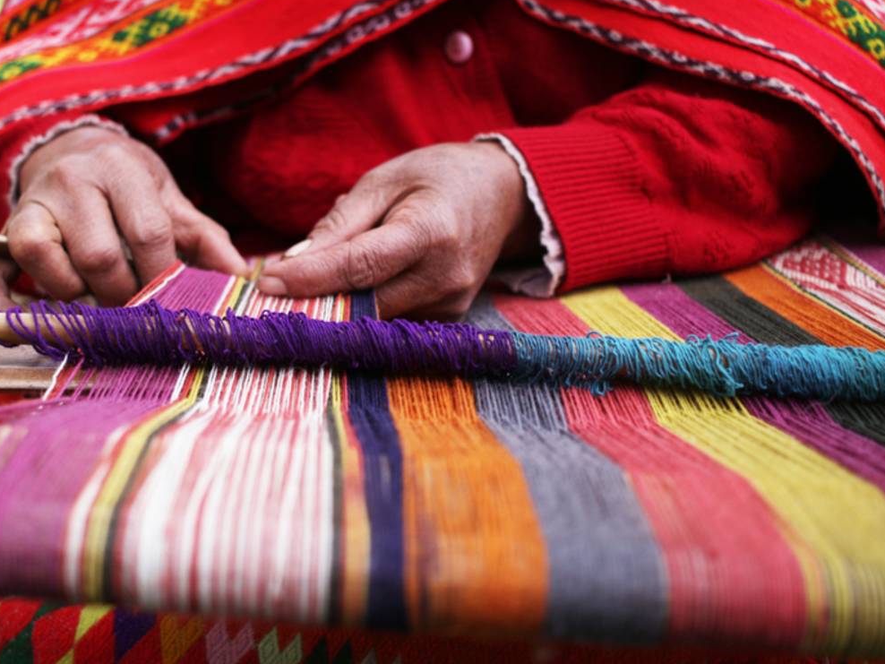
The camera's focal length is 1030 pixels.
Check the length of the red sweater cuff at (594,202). About 10.5 centimetres.
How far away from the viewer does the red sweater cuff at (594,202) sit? About 61.8 centimetres.
